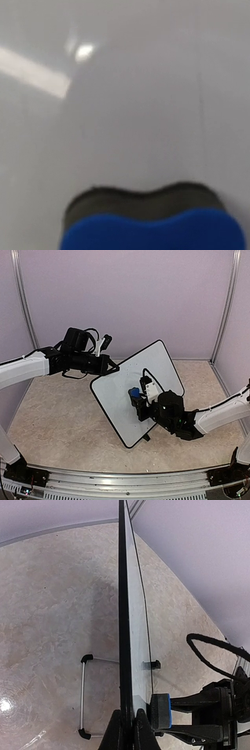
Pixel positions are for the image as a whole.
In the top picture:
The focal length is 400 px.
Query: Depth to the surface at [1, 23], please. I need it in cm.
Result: 10.4
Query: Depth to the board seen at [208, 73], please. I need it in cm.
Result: 10.3
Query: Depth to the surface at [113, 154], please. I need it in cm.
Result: 10.4
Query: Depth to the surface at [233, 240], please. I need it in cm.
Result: 8.0
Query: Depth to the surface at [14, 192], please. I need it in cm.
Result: 10.6
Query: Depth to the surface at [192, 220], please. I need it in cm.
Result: 7.8
